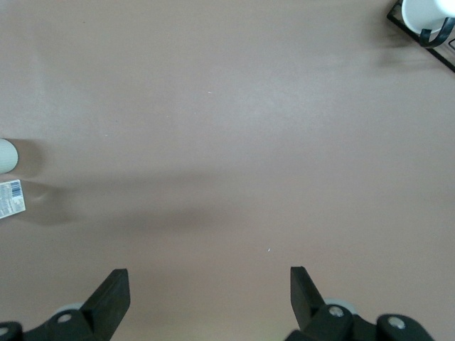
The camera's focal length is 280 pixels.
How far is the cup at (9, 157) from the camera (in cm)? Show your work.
Real size ≈ 6.3 cm
Edge pixels: (9, 142), (9, 171)
Size in the image = 171 - 142 = 29 px
Distance = focal length × real size / size in the image = 280 × 6.3 / 29 = 60.8 cm
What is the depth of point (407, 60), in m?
0.554
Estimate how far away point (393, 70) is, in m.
0.557
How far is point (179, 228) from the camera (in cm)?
61.5
